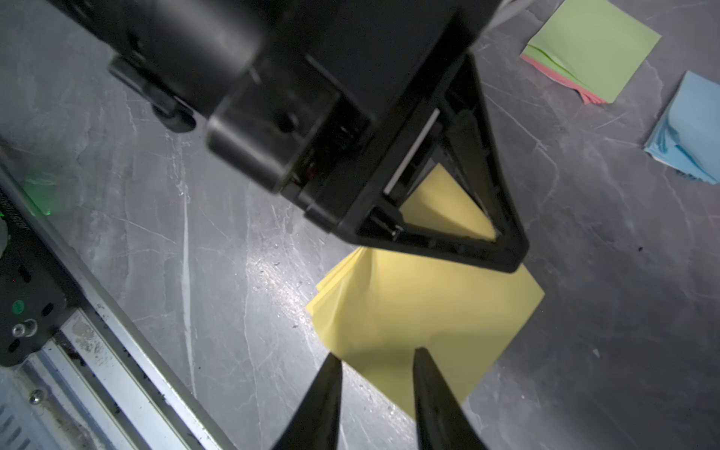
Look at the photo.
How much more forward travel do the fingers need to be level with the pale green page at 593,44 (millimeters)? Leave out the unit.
174
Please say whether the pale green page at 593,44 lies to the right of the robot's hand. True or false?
true
